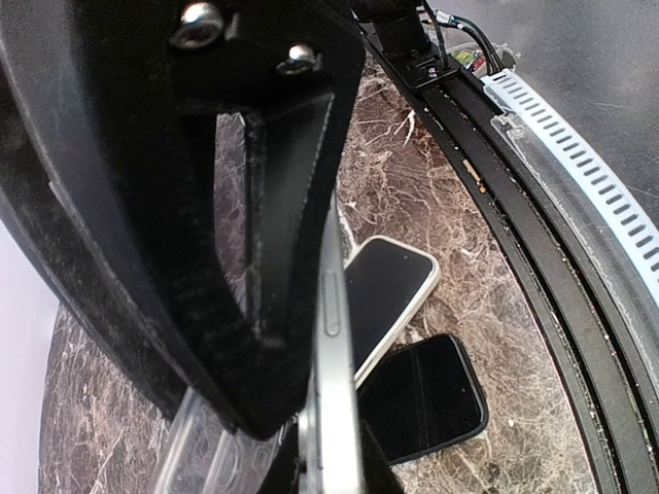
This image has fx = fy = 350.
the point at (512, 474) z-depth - 16.7 centimeters
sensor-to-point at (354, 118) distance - 40.5 centimeters
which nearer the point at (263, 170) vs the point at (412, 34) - the point at (263, 170)
